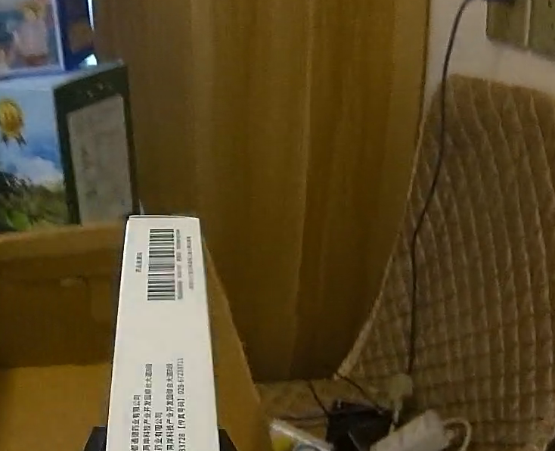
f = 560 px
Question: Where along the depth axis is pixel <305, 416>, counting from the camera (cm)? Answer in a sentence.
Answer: From where the picture was taken, pixel <305, 416> is about 84.2 centimeters away.

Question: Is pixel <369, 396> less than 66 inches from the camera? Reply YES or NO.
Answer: YES

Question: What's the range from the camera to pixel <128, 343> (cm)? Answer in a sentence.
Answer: From the lens, pixel <128, 343> is about 12.6 centimeters away.

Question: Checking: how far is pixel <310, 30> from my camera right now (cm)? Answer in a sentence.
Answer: The distance from the camera to pixel <310, 30> is 79.5 centimeters.

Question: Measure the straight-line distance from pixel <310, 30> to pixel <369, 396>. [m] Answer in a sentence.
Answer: Going straight from pixel <310, 30> to pixel <369, 396> covers 0.569 meters.

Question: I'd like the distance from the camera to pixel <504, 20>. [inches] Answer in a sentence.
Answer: Along the camera's viewing axis, pixel <504, 20> is 27.1 inches out.

